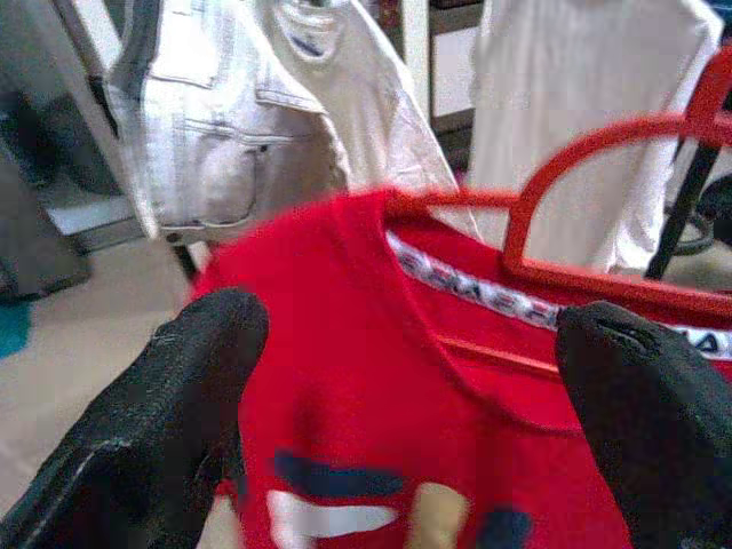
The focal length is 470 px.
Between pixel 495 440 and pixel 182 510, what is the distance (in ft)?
0.539

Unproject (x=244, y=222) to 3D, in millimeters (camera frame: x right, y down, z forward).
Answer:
(-134, -53, 487)

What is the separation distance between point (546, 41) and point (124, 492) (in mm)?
561

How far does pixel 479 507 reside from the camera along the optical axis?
217mm

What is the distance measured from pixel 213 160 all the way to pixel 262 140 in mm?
49

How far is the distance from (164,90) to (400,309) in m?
0.312

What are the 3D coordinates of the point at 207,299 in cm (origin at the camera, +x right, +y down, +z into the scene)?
(-3.3, 0.5, 9.2)

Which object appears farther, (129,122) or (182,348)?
(129,122)

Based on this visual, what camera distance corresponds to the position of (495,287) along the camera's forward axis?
18.5cm

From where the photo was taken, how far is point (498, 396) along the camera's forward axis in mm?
195

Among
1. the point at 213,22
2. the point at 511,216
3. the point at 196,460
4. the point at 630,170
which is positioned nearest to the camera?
the point at 196,460

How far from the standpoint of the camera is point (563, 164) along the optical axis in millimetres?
169

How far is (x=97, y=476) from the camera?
5.4cm

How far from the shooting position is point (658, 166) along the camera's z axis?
1.558 feet

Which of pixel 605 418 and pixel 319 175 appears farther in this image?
pixel 319 175

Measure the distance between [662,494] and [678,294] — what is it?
12.9 centimetres

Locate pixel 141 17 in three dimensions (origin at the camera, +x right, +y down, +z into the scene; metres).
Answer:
(-0.207, -0.228, 0.413)

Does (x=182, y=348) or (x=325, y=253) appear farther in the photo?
(x=325, y=253)

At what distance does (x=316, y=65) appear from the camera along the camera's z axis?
48.5cm

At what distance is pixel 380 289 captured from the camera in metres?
0.192

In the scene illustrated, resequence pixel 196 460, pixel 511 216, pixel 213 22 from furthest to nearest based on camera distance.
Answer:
1. pixel 213 22
2. pixel 511 216
3. pixel 196 460

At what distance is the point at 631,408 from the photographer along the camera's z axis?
0.075 meters
